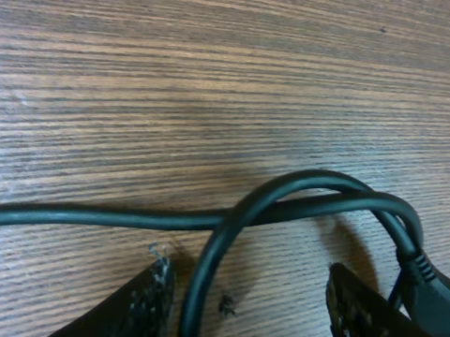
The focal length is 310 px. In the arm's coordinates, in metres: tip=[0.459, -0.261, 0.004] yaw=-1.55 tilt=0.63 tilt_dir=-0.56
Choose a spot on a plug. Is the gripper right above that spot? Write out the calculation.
Plug: pixel (434, 300)
Spot straight below the gripper: (236, 265)
Gap right in the picture: about 0.068 m
Gap up in the picture: about -0.012 m
Picture right, in the arm's axes = (cos(yaw), sin(yaw)) = (cos(-1.55), sin(-1.55)) = (0.021, -1.000)
Picture up, in the arm's axes = (-sin(yaw), cos(yaw)) = (1.000, 0.021)
Move = gap right * picture right + gap up * picture up = 0.068 * (0.021, -1.000) + (-0.012) * (1.000, 0.021) = (-0.011, -0.068) m
New position = tip + move = (0.459, -0.261) + (-0.011, -0.068) = (0.448, -0.329) m
Distance to move = sqrt((-0.011)^2 + (-0.068)^2) = 0.069 m
Lined up (within 0.02 m)? 0.069 >= 0.02, so no
